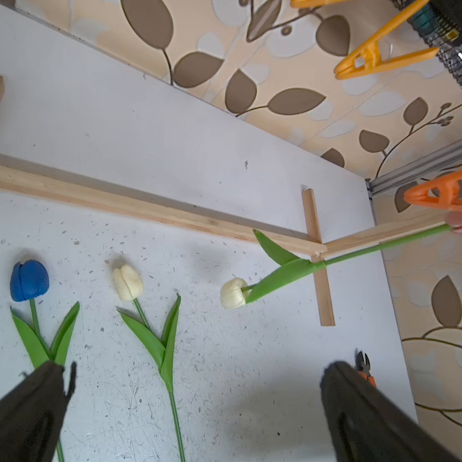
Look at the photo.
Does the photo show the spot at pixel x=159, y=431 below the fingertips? Yes
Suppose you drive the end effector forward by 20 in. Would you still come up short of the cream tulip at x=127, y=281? No
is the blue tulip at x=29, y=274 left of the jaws Yes
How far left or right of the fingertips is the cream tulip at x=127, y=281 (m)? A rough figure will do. Left: 0.09 m
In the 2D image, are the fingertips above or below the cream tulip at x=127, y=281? Below
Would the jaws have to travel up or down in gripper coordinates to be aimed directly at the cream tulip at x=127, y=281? Down
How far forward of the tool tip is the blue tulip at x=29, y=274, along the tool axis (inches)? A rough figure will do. 7 in
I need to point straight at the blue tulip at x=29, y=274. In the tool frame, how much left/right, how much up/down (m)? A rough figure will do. Left: 0.18 m, down: 0.10 m
